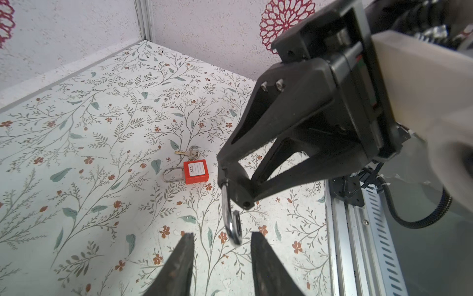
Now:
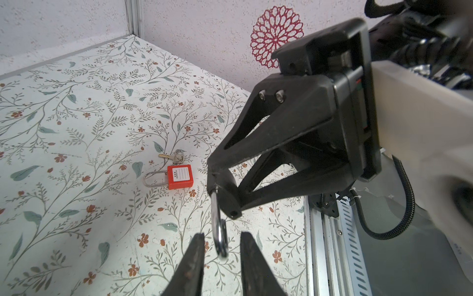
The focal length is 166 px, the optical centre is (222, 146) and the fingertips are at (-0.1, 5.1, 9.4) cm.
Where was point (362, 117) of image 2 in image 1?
[369, 93]
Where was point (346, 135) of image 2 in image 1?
[353, 115]
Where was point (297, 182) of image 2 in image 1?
[307, 169]
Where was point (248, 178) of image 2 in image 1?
[260, 169]
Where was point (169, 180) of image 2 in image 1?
[185, 175]
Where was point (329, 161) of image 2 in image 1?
[339, 144]
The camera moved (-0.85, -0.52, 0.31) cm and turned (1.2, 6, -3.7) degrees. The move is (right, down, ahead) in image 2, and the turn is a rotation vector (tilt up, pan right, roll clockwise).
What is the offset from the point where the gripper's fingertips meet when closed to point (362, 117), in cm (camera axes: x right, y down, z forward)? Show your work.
Match in image 1: (369, 93)
Lens distortion: small
Without the rotation = (369, 93) rotated by (-1.2, -6, 3.7) degrees = (342, 109)
Parallax in x = 342 − 362 = -20 px
Pixels from centre = 342 − 222 = 120 px
Depth = (focal length × move right − pixels from centre × move ahead) ÷ parallax = (166 × (-0.85) − 120 × 0.31) ÷ (-20) = (-141.1 − 37.2) ÷ (-20) = -178.3 ÷ (-20) = 8.9 cm
Right of the camera = (x − centre x) × depth ÷ focal length = (362 − 222) × 8.9 ÷ 166 = 7.5 cm
Down from the camera = (y − centre y) × depth ÷ focal length = (117 − 146) × 8.9 ÷ 166 = -1.6 cm
From the fingertips = (right, down, depth) − fingertips = (7.5, -1.6, 8.9) − (-0.1, 5.1, 9.4) = (7.6, -6.7, -0.5) cm
Is that point where the fingertips would close? no
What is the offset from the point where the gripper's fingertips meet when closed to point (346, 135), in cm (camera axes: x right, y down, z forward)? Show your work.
Match in image 1: (353, 115)
Lens distortion: small
Without the rotation = (353, 115) rotated by (-1.2, -6, 3.7) degrees = (328, 128)
Parallax in x = 328 − 346 = -18 px
Pixels from centre = 328 − 222 = 106 px
Depth = (focal length × move right − pixels from centre × move ahead) ÷ parallax = (166 × (-0.85) − 106 × 0.31) ÷ (-18) = (-141.1 − 32.86) ÷ (-18) = -173.96 ÷ (-18) = 9.7 cm
Right of the camera = (x − centre x) × depth ÷ focal length = (346 − 222) × 9.7 ÷ 166 = 7.2 cm
Down from the camera = (y − centre y) × depth ÷ focal length = (135 − 146) × 9.7 ÷ 166 = -0.6 cm
From the fingertips = (right, down, depth) − fingertips = (7.2, -0.6, 9.7) − (-0.1, 5.1, 9.4) = (7.3, -5.7, 0.3) cm
Is that point where the fingertips would close? no
